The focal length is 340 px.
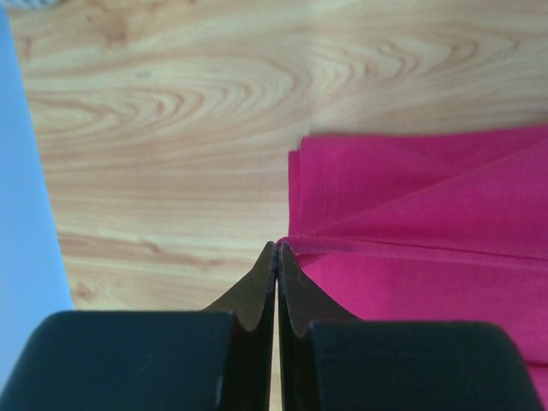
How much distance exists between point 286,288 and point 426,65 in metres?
0.16

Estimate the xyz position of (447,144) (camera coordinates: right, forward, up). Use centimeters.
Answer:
(9.6, 19.0, 3.7)

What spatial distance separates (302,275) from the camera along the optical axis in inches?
4.18

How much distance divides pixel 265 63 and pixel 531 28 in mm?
144

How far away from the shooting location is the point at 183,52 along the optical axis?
0.755ft

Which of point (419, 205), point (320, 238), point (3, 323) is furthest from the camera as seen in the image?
point (3, 323)

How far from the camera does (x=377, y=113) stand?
0.651ft

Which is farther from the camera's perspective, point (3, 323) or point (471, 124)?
point (3, 323)

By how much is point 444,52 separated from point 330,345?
19.7cm

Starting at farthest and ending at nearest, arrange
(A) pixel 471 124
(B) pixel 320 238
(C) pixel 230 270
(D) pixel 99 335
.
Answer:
(C) pixel 230 270, (B) pixel 320 238, (A) pixel 471 124, (D) pixel 99 335

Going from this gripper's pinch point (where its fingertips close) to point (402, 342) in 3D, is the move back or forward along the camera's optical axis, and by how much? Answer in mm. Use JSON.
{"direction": "back", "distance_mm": 117}

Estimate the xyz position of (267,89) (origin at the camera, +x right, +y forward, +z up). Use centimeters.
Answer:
(-0.8, 21.7, 7.7)

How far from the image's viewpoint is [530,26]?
166 millimetres

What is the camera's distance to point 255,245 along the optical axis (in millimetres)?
246

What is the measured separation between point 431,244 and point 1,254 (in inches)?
14.81

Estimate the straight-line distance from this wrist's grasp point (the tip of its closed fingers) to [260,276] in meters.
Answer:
0.04

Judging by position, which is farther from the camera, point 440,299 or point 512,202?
point 440,299

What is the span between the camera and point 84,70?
262 mm

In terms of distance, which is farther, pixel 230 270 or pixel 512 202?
pixel 230 270

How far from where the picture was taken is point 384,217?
217 mm

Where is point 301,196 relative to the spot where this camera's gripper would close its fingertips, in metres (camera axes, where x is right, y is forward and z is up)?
(0.016, 0.076, 0.028)

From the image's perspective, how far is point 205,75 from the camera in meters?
0.23

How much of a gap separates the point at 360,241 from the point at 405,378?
0.20m

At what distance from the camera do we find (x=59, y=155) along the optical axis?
291mm

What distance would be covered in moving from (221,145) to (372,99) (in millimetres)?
106

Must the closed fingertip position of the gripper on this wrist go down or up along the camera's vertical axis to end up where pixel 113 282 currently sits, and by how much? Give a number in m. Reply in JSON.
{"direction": "down", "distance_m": 0.048}

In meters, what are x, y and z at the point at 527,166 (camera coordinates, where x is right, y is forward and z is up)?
(0.135, 0.179, 0.023)
